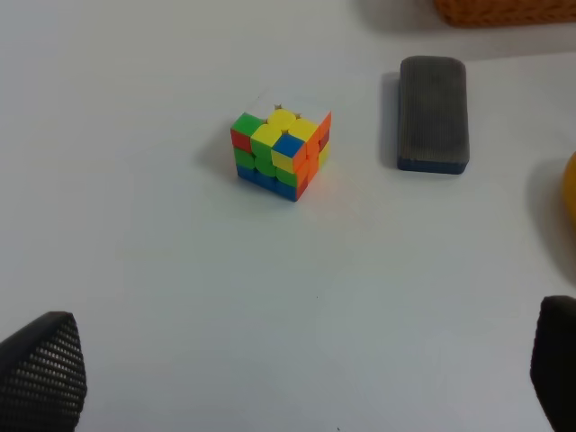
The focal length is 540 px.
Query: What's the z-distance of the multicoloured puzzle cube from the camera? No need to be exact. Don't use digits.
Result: thirteen inches
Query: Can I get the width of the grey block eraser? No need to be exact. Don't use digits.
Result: two inches
